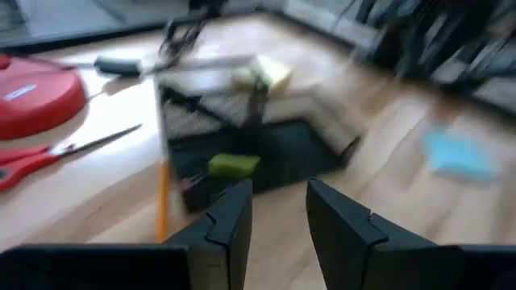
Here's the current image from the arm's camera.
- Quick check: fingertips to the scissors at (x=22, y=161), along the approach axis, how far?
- about 13.4 centimeters
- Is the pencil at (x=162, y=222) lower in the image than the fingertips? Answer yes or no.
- yes
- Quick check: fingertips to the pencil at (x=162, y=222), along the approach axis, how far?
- about 10.1 centimeters
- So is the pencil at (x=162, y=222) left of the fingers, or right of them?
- left
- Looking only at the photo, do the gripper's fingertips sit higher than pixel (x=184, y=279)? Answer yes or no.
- yes
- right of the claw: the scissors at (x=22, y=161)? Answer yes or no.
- no
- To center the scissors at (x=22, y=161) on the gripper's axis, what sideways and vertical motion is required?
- left by 24.1 centimeters; down by 4.3 centimeters
